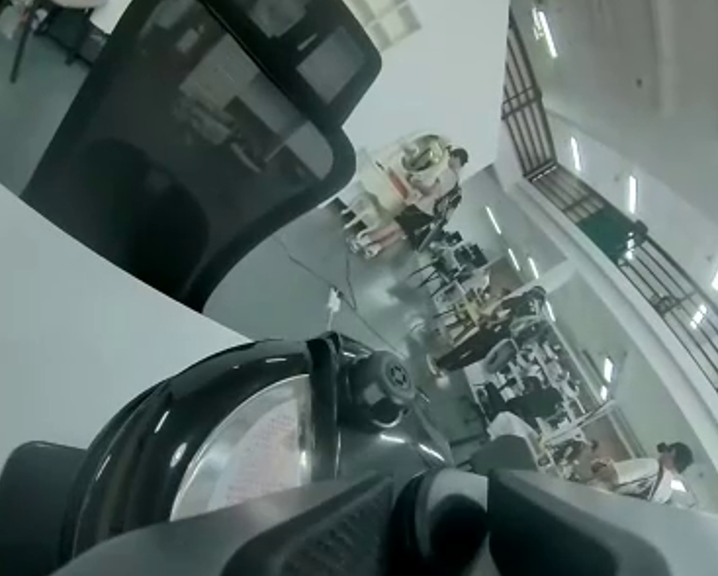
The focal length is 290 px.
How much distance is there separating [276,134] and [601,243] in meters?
5.514

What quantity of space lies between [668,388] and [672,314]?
1.247 metres

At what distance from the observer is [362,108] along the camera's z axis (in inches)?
122.98

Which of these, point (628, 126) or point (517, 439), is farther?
point (628, 126)

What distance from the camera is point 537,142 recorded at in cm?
517.4

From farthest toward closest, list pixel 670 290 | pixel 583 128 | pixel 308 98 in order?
1. pixel 583 128
2. pixel 670 290
3. pixel 308 98

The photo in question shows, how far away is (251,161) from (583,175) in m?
7.189

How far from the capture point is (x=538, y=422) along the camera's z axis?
3.201 metres

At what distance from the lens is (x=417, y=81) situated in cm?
300.2

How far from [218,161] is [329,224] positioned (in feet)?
9.409

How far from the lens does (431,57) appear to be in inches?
111.32

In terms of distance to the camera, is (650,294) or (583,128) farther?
(583,128)

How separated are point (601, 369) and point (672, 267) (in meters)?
2.135

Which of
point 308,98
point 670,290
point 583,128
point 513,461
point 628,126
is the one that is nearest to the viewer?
point 308,98

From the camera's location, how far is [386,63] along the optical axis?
2835 mm

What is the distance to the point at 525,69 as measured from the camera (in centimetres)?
423.0

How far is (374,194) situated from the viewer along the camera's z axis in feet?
11.463

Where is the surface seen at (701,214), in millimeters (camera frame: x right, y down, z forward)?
(5787, -1600, 3011)

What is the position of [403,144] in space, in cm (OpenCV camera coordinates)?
(47.0, -172.9, 341.9)

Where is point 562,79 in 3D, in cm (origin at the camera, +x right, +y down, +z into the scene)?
(416.8, -494.6, 503.2)

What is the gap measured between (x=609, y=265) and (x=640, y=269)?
0.682m

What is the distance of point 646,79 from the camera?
345.0 centimetres

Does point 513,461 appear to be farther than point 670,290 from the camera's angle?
No
